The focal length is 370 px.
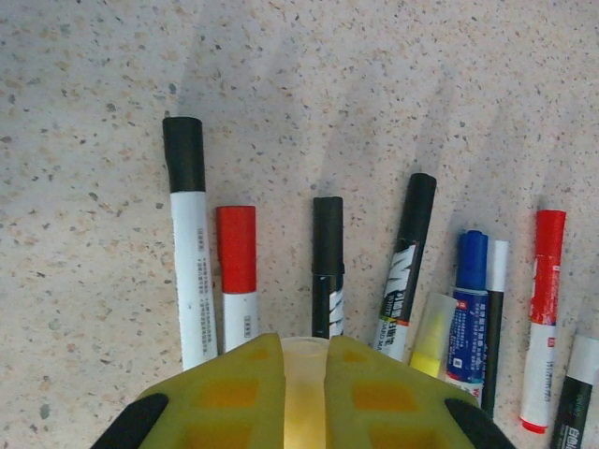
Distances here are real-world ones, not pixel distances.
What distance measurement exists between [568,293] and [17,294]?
1.084 ft

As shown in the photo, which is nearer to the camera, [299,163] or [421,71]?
[299,163]

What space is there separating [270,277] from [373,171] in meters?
0.081

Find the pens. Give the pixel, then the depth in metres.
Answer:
(328, 271), 0.174 metres

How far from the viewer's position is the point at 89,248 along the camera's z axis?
0.486ft

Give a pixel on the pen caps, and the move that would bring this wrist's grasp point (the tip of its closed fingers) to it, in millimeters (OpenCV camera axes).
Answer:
[236,248], offset (-29, -24, 64)

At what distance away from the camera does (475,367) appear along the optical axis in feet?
0.665

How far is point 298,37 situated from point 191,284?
13.1 centimetres

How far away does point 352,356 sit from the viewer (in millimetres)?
79

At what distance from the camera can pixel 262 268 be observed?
0.176 meters

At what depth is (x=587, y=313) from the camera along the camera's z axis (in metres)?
0.272

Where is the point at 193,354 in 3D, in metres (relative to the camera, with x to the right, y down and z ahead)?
(-0.044, 0.054, 0.150)

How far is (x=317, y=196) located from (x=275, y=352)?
0.116 metres

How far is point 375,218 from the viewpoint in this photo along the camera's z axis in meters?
0.201

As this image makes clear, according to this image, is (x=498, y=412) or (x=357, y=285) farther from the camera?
(x=498, y=412)

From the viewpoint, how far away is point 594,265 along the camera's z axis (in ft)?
0.903

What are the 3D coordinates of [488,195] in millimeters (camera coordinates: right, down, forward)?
(121, -18, 233)

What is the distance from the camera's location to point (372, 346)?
19.3 centimetres

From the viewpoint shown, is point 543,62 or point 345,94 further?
point 543,62
